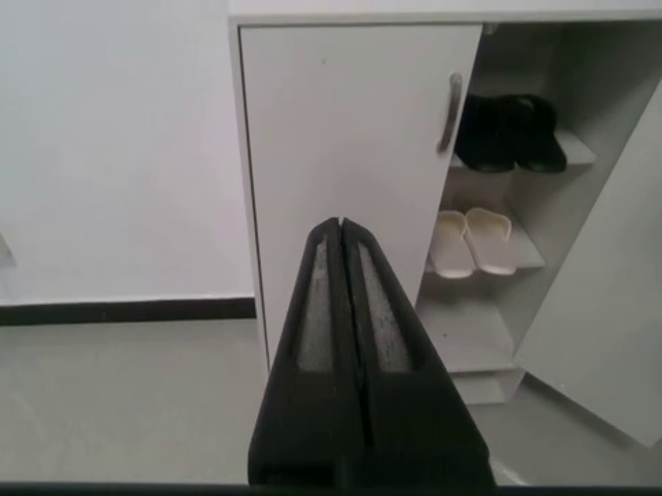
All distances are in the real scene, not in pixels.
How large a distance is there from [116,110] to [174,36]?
5.69 inches

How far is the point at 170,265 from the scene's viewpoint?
0.85 metres

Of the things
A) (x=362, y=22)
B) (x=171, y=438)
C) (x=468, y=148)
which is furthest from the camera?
(x=171, y=438)

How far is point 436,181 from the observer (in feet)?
1.62

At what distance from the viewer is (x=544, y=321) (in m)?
0.69

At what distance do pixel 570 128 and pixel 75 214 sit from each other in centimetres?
78.2

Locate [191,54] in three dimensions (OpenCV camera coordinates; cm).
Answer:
(-19.0, -26.3, 60.4)

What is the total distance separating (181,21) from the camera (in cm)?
57.8

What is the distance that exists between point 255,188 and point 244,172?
2.3 centimetres

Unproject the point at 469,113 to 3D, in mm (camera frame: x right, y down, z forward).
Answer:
(179, -175, 603)

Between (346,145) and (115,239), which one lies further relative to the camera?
(115,239)

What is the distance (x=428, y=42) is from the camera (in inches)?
15.52

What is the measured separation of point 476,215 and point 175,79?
1.620 ft

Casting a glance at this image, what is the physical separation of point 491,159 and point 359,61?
0.23 meters

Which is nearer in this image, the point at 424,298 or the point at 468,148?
the point at 468,148

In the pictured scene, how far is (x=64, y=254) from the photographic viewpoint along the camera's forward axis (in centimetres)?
81.0

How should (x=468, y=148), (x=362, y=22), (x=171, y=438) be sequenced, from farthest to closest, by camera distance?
(x=171, y=438) > (x=468, y=148) > (x=362, y=22)

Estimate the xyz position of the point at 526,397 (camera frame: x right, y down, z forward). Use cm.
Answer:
(37.0, 28.5, 87.9)

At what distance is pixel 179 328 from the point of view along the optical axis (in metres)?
0.93

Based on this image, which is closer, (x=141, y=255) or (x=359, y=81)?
(x=359, y=81)

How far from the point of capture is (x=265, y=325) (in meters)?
0.62

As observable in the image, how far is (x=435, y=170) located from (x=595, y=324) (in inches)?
13.68

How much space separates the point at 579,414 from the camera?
2.826 ft
